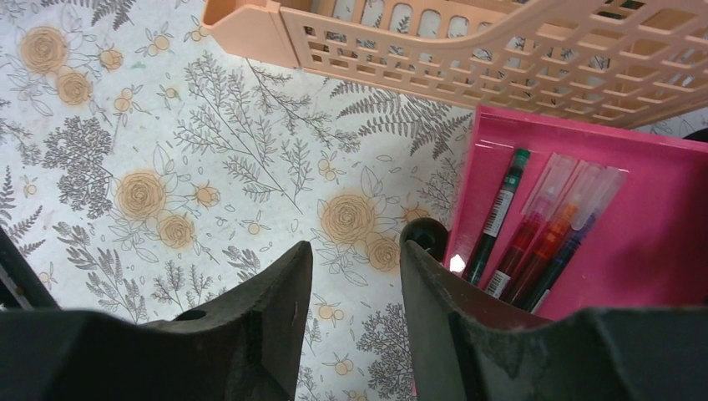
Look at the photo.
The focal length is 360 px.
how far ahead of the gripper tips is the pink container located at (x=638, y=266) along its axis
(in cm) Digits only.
3.1

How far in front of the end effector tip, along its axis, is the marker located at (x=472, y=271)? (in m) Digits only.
0.032

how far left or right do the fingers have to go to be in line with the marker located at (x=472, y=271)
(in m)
right by 0.074

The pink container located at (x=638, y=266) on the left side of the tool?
no

